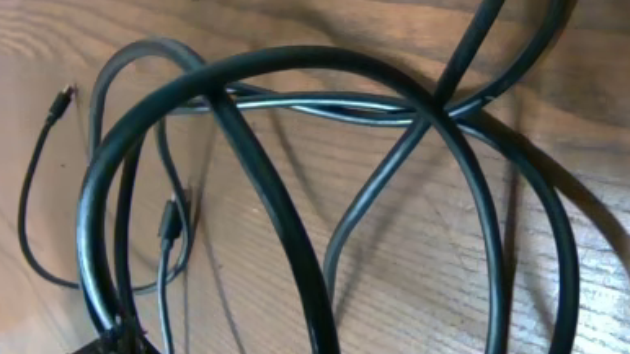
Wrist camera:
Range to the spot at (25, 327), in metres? 0.673 metres.
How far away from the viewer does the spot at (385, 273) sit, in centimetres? 17.9 centimetres.
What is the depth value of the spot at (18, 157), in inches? 23.2 inches.
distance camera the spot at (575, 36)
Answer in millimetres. 118 millimetres.
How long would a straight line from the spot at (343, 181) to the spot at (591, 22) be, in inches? 4.0 inches.
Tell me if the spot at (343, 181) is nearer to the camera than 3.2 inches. No.
